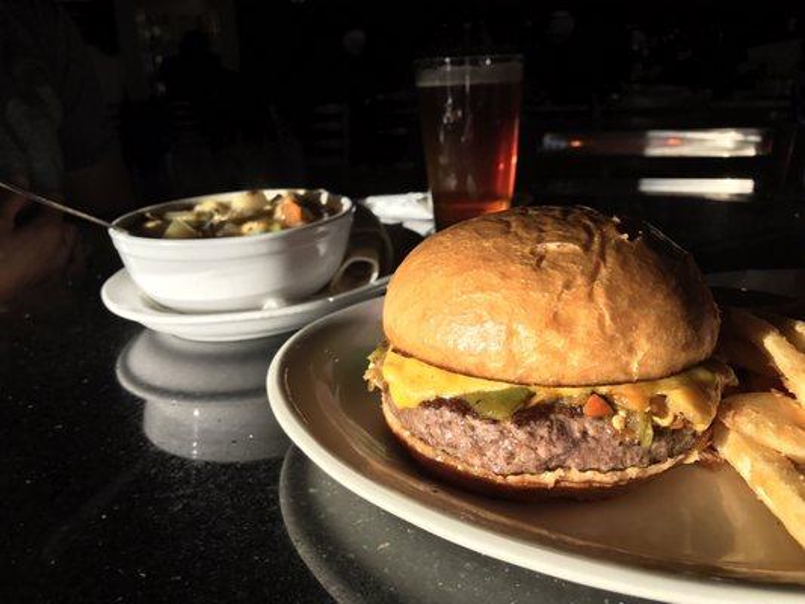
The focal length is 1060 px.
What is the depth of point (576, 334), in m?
0.372
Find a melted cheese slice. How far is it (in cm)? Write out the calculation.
Location: (517, 396)
Endpoints: (387, 384), (719, 396)
Apparent size = √((719 - 387)² + (396 - 384)²) = 332 px
Real size ≈ 11.9 cm
Distance = focal length × real size / apparent size = 1060 × 11.9 / 332 = 38.0 cm
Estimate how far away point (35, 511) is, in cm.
38.8
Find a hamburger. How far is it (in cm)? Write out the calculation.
Location: (550, 352)
Endpoints: (375, 352), (731, 373)
Apparent size = √((731 - 375)² + (373 - 352)²) = 357 px
Real size ≈ 12.8 cm
Distance = focal length × real size / apparent size = 1060 × 12.8 / 357 = 38.0 cm
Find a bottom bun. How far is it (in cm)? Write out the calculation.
Location: (530, 482)
Endpoints: (400, 443), (693, 461)
Apparent size = √((693 - 400)² + (461 - 443)²) = 294 px
Real size ≈ 10.5 cm
Distance = focal length × real size / apparent size = 1060 × 10.5 / 294 = 37.9 cm
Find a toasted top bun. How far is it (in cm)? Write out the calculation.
Location: (550, 301)
Endpoints: (387, 295), (716, 310)
Apparent size = √((716 - 387)² + (310 - 295)²) = 329 px
Real size ≈ 12.0 cm
Distance = focal length × real size / apparent size = 1060 × 12.0 / 329 = 38.7 cm
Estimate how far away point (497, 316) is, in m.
0.380
